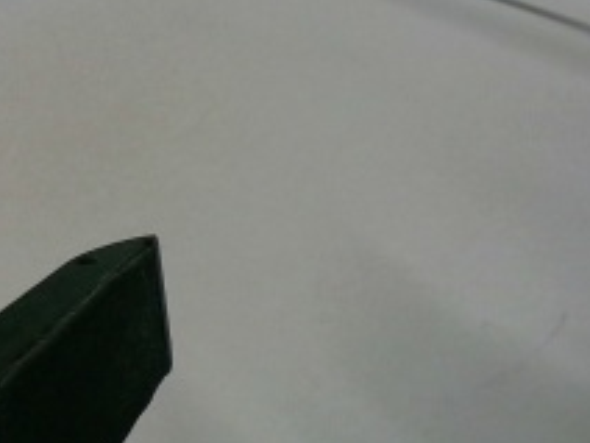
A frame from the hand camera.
Q1. does the camera sit more than 8cm from the spot at pixel (513, 413)
[a] Yes
[b] No
A1. [a]

Q2. Could you estimate how far the spot at pixel (588, 260) is from the camera?
[a] 19.9cm
[b] 9.5cm
[c] 6.5cm
[d] 13.7cm
A2. [d]

Q3. Guess how far the spot at pixel (455, 176) is from the lens.
[a] 25.2cm
[b] 38.3cm
[c] 16.5cm
[d] 10.9cm
A3. [c]

Q4. how far away is the spot at pixel (374, 101) from the camera in this shot
[a] 45.9cm
[b] 19.3cm
[c] 29.7cm
[d] 70.8cm
A4. [b]

Q5. What's the range from the camera to the spot at pixel (324, 137)?
[a] 19.0cm
[b] 32.8cm
A5. [a]

Q6. please estimate depth for the spot at pixel (466, 243)
[a] 28.2cm
[b] 15.1cm
[c] 8.1cm
A6. [b]

